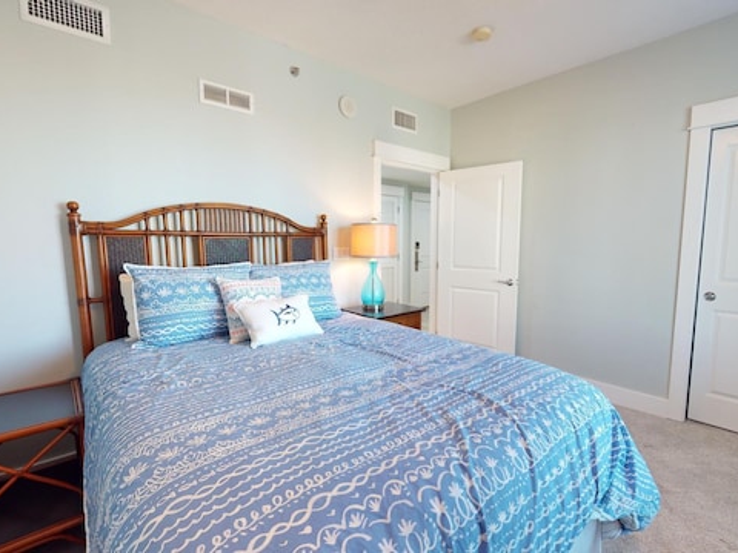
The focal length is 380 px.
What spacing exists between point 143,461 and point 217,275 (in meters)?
1.32

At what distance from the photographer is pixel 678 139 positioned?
7.97ft

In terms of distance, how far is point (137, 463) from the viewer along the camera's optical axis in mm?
922

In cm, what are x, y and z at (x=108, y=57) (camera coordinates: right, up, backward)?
(-138, 117, -208)

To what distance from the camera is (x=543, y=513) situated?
1.01 metres

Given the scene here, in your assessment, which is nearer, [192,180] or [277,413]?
[277,413]

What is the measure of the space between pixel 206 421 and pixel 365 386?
1.69 ft

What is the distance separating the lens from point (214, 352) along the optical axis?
177 cm

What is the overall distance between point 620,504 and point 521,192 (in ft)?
8.43

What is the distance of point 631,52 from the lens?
2.59 meters

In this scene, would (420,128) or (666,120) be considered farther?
(420,128)

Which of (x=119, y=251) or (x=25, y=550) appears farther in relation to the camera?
(x=119, y=251)

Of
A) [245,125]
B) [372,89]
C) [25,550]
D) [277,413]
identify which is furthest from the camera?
[372,89]

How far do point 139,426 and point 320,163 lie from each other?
2.30 meters

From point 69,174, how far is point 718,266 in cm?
386

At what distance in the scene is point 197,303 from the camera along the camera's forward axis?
1.99m

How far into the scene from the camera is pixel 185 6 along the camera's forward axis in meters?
2.27

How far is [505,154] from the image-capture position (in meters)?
3.39

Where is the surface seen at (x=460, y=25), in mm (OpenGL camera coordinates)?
(581, 1577, -2341)

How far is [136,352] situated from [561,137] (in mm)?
3262

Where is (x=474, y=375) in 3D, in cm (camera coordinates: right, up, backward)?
(40, -38, -142)

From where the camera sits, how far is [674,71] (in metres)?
2.42

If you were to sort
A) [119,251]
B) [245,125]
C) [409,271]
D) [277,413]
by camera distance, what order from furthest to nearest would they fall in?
1. [409,271]
2. [245,125]
3. [119,251]
4. [277,413]
